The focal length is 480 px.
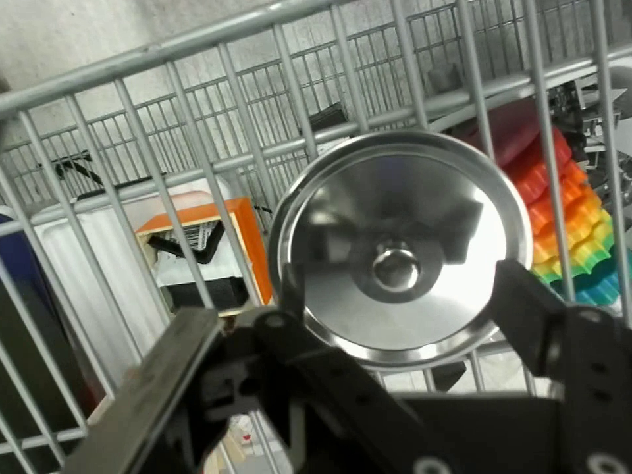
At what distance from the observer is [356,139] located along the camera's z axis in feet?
0.56

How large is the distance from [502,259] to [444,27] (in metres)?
0.69

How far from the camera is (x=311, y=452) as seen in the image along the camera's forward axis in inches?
3.96

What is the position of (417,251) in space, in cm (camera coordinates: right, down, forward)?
(3.7, 0.5, 17.6)

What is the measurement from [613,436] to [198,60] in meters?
0.87

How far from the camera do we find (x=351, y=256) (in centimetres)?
18.1

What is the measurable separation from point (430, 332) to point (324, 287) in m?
0.04

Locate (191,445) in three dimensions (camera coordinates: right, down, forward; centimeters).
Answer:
(-2.5, 4.2, 9.8)

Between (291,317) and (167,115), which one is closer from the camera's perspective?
(291,317)

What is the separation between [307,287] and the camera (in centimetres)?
18.7

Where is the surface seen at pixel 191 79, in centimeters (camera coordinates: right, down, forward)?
(-21.8, -27.7, 85.1)

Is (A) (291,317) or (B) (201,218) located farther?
(B) (201,218)

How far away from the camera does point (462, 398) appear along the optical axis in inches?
3.76

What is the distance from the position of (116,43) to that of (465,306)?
0.88m

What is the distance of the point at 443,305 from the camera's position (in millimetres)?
179

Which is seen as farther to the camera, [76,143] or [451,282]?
[76,143]

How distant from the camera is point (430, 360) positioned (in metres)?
0.19

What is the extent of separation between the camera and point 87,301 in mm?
685

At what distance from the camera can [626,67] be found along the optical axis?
56.0 cm

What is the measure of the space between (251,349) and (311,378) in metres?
0.03

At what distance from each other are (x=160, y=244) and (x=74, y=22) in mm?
515

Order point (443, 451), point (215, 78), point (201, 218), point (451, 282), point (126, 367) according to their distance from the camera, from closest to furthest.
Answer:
point (443, 451), point (451, 282), point (201, 218), point (126, 367), point (215, 78)

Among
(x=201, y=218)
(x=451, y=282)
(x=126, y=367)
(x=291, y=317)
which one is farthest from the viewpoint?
(x=126, y=367)
